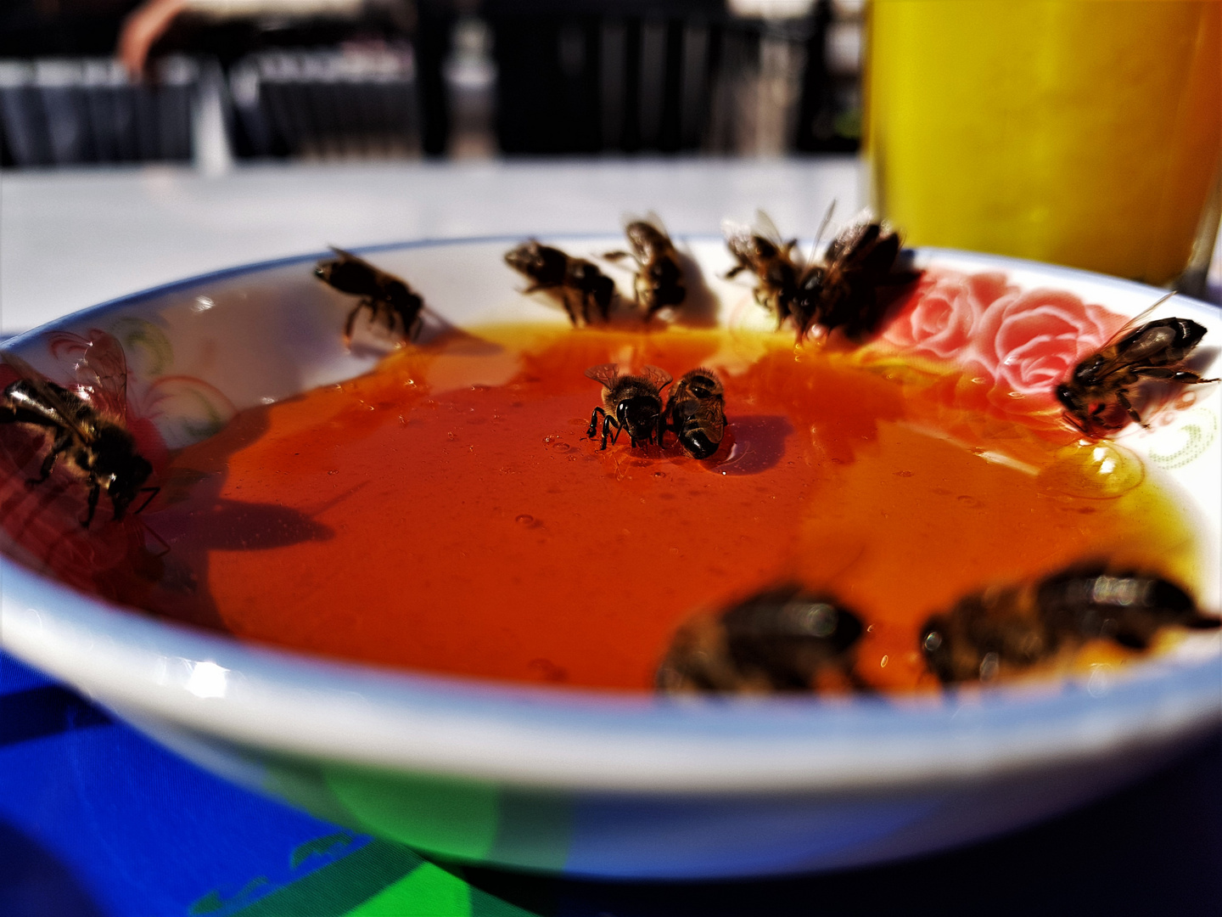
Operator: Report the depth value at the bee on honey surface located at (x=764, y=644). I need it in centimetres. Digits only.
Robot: 7.2
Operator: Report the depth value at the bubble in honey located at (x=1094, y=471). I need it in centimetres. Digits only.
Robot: 11.1
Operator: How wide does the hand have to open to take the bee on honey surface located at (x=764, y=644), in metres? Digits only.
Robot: 0.006
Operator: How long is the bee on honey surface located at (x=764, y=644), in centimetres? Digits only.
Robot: 1.2
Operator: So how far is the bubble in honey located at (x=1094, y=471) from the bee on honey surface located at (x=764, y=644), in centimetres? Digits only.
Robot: 5.3
